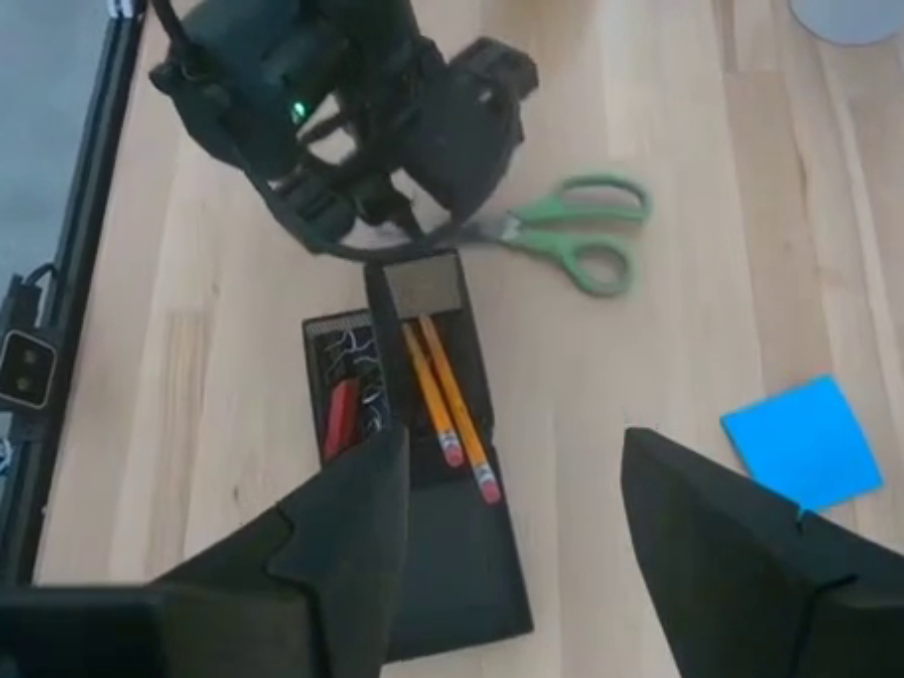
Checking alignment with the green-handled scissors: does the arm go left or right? right
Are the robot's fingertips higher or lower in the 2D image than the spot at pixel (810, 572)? higher
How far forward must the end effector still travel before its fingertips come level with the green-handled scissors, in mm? 383
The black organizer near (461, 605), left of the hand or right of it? left
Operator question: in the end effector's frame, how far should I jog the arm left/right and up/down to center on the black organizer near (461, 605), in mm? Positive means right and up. (-12, -222)
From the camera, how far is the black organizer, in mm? 388
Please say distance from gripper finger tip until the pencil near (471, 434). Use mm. 209
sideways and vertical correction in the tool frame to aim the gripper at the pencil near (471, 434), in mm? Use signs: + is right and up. (-7, -92)
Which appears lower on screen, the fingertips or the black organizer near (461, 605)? the black organizer near (461, 605)
